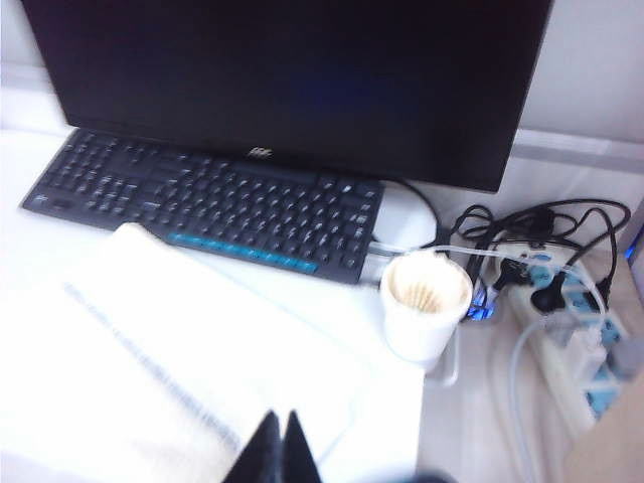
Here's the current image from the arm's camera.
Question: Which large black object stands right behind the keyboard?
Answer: A monitor

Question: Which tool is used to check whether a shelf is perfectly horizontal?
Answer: A spirit level

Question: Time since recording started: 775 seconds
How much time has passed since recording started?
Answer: 775 seconds

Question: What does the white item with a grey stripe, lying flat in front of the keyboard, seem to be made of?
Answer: Fabric

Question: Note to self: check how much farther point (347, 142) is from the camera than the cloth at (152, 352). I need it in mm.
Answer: ~78 mm

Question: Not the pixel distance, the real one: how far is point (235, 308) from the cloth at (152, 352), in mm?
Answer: ~86 mm

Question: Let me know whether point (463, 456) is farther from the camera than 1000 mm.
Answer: nope

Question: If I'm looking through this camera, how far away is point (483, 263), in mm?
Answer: ~562 mm

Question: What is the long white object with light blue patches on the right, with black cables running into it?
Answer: It is a power strip.

